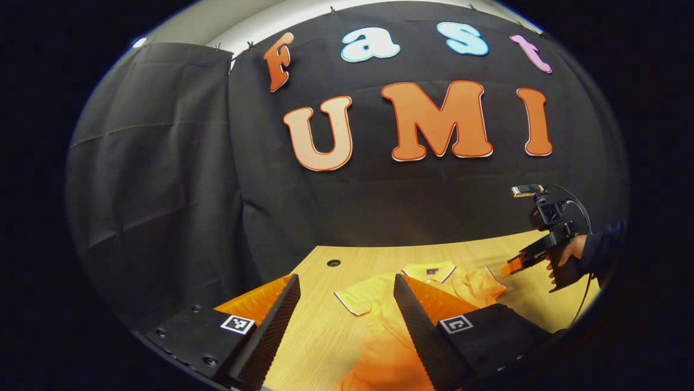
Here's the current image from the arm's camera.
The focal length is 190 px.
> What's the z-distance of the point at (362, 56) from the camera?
That's 55.2 cm.
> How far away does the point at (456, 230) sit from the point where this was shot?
Maybe 64.0 cm.
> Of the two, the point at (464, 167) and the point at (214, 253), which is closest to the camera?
The point at (464, 167) is closest.
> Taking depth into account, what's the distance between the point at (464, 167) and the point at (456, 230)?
That's roughly 27.8 cm.
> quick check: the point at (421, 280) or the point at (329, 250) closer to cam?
the point at (421, 280)
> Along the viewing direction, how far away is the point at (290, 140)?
About 79.9 cm from the camera.
